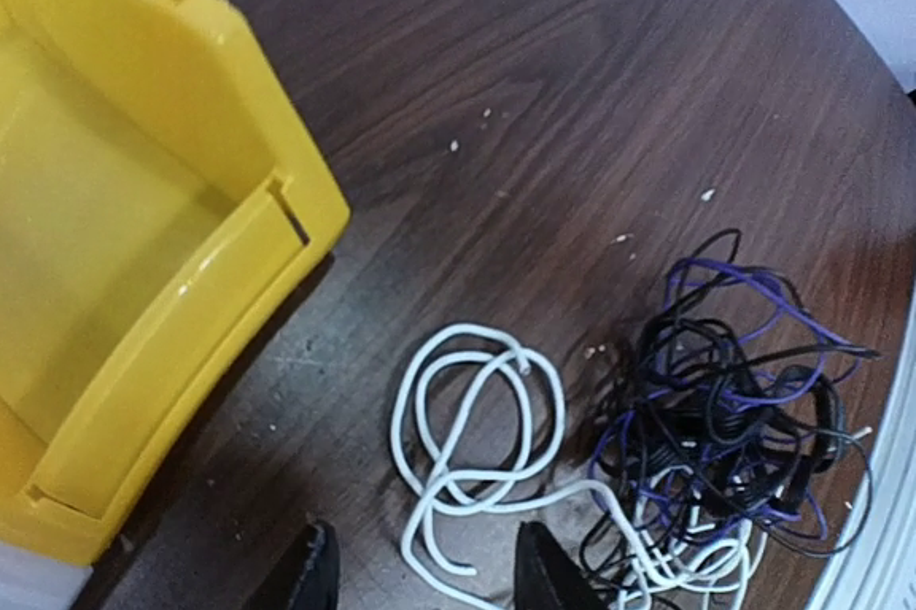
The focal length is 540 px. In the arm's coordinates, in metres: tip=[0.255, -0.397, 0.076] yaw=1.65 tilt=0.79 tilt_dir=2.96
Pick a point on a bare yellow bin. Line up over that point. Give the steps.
Bare yellow bin: at (118, 194)
Going straight down, the gripper lands at: (372, 509)
Gap right in the picture ≈ -0.089 m
Gap up in the picture ≈ 0.092 m
Picture right, in the arm's axes = (cos(yaw), sin(yaw)) = (cos(1.65), sin(1.65)) = (-0.079, 0.997)
Picture up, in the arm's axes = (-sin(yaw), cos(yaw)) = (-0.997, -0.079)
Move = gap right * picture right + gap up * picture up = -0.089 * (-0.079, 0.997) + 0.092 * (-0.997, -0.079) = (-0.085, -0.096) m
New position = tip + move = (0.255, -0.397) + (-0.085, -0.096) = (0.170, -0.493) m
Distance to move = sqrt((-0.085)^2 + (-0.096)^2) = 0.128 m
Already lined up (within 0.02 m)? 0.128 >= 0.02, so no
